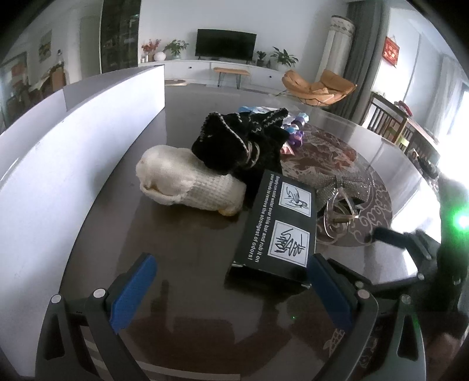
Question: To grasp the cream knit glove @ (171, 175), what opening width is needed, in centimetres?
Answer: 4.6

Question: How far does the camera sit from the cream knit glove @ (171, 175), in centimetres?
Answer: 14.4

